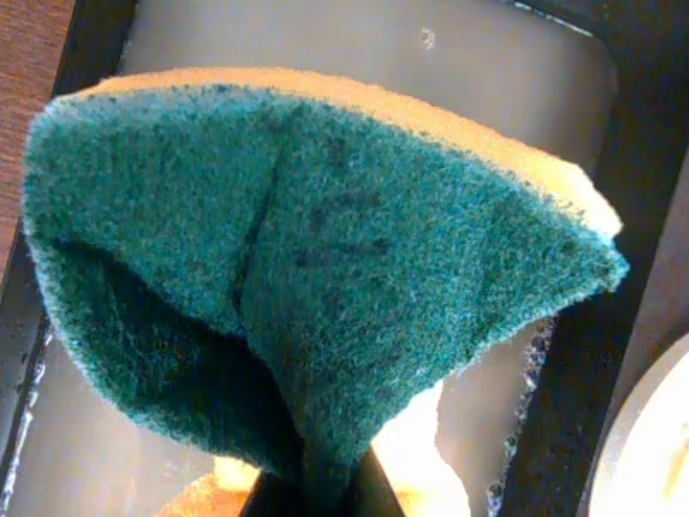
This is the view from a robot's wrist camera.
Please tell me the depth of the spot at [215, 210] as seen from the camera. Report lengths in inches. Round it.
Maybe 3 inches.

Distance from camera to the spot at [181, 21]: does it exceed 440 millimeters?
no

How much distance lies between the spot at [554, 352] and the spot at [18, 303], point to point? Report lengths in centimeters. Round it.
Best guess: 18 centimeters.

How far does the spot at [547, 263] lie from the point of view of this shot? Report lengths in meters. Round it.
It's 0.07 meters away.

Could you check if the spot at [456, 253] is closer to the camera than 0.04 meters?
no

